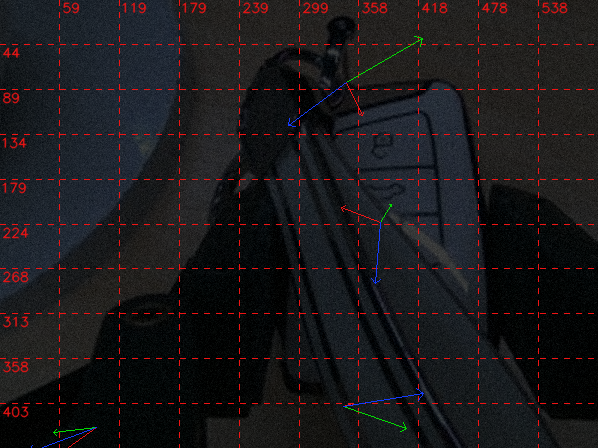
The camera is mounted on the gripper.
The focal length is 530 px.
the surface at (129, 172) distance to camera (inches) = 6.0
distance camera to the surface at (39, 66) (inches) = 6.8
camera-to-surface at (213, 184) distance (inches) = 6.5
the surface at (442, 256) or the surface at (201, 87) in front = surface at (442, 256)
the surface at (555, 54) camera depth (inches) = 7.0
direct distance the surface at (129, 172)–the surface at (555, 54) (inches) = 5.8
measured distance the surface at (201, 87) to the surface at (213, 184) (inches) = 1.5
